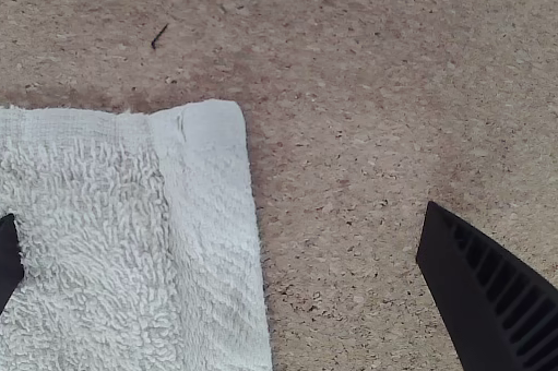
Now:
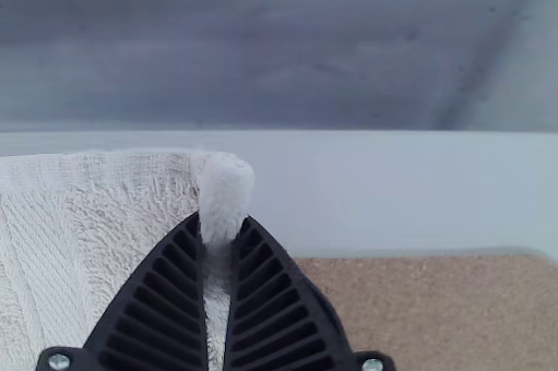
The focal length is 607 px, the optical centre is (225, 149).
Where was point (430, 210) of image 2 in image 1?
out of view
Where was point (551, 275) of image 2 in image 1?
out of view
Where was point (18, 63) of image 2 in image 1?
out of view
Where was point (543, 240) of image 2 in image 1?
out of view
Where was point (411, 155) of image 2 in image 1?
out of view
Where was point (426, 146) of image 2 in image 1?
out of view
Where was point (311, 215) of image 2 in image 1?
out of view
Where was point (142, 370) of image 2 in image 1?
on the gripper
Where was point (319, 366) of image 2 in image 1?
on the gripper
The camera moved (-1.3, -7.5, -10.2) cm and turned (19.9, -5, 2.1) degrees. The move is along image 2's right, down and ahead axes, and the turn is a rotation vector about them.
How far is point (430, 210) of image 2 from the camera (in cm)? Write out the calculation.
In image 1: out of view, so can't triangulate
Depth: about 25.6 cm
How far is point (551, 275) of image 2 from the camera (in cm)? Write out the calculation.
In image 1: out of view, so can't triangulate
Depth: about 23.1 cm
